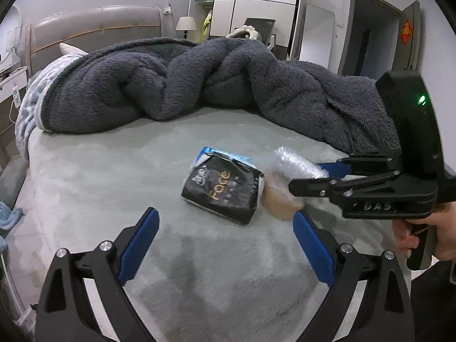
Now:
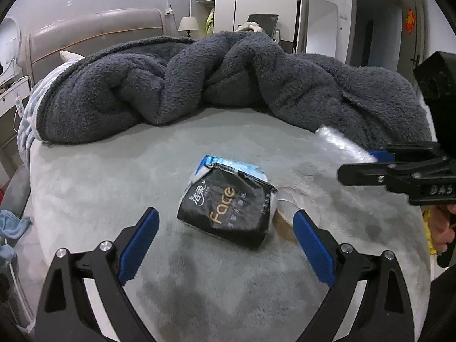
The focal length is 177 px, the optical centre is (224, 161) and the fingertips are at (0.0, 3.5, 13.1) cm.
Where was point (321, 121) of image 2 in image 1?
[306, 123]
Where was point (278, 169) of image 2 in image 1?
[267, 163]
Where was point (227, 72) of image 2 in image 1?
[224, 76]
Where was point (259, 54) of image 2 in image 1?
[253, 61]
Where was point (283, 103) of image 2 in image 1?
[272, 106]
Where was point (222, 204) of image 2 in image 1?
[219, 185]
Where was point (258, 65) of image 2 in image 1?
[252, 71]
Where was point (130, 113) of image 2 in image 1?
[134, 108]
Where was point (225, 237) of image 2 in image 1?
[221, 212]
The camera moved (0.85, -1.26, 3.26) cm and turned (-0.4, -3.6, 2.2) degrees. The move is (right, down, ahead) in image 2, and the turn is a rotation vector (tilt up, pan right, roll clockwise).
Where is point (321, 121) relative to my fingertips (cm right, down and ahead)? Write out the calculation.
Same point in image 1: (306, 123)
Lens distortion: too large to triangulate
Depth by eye ≈ 27.5 cm
Right of the camera ≈ 17.1 cm
Down from the camera ≈ -7.1 cm
Offset = (right, down, depth) − fingertips = (17.1, -7.1, 27.5) − (0.0, 3.5, 13.1) = (17.1, -10.6, 14.4) cm
Is that point where the fingertips would close? no
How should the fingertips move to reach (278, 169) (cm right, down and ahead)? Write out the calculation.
Same point in image 1: (267, 163)
Lens distortion: small
With the camera's turn undone = (267, 163) rotated by (0.4, 3.6, -2.2) degrees = (279, 160)
Disparity in y = 160 − 169 = -9 px, too small to triangulate
Depth by eye ≈ 21.3 cm
Right of the camera = (x − centre x) × depth ÷ focal length = (278 − 224) × 21.3 ÷ 177 = 6.5 cm
Down from the camera = (y − centre y) × depth ÷ focal length = (169 − 161) × 21.3 ÷ 177 = 1.0 cm
Offset = (right, down, depth) − fingertips = (6.5, 1.0, 21.3) − (0.0, 3.5, 13.1) = (6.5, -2.5, 8.2) cm
Is that point where the fingertips would close? no
